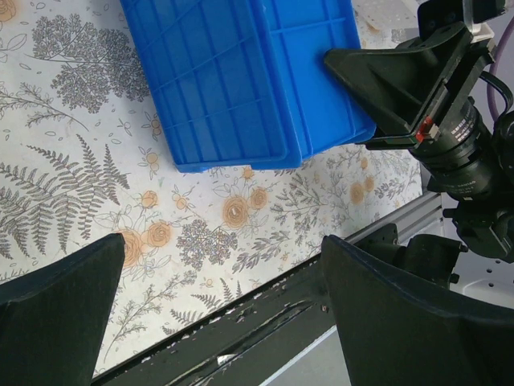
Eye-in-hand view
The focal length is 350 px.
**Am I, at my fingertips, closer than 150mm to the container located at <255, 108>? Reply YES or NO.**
YES

